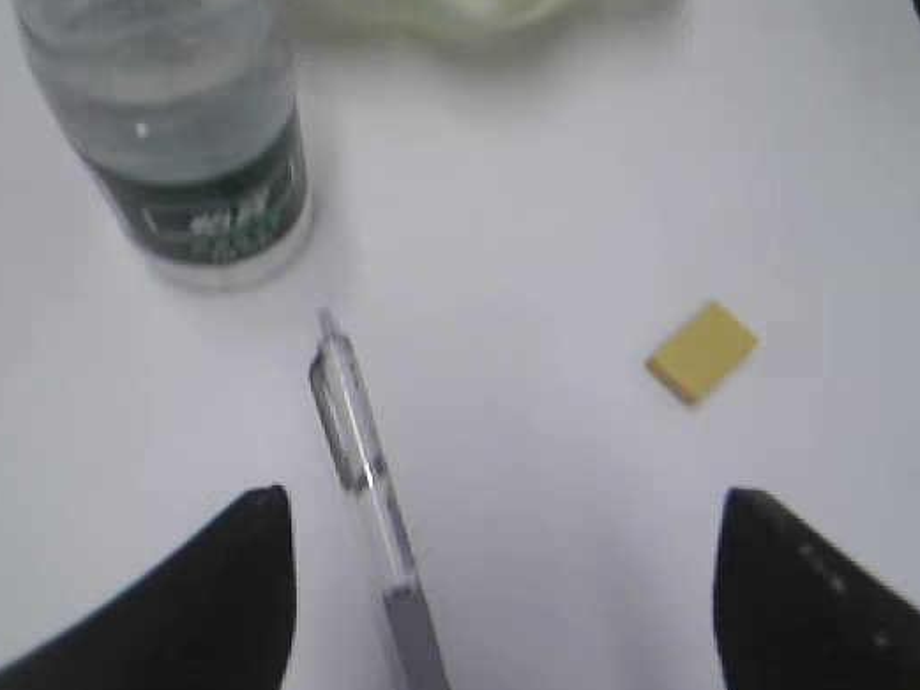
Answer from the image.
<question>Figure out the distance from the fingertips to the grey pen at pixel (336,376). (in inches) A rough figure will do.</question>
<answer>6 inches.</answer>
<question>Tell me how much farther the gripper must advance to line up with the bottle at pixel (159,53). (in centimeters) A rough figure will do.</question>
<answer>9 centimeters.</answer>
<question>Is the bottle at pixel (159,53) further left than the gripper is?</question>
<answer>Yes.</answer>
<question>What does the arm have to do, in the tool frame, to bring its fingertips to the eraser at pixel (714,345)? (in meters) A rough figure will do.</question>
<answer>0.07 meters to the right, then 0.04 meters down, then 0.16 meters forward.</answer>
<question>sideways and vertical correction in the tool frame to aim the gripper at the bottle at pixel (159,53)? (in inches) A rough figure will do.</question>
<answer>3 inches to the left, then 2 inches up.</answer>
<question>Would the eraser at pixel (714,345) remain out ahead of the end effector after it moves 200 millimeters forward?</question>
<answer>No.</answer>
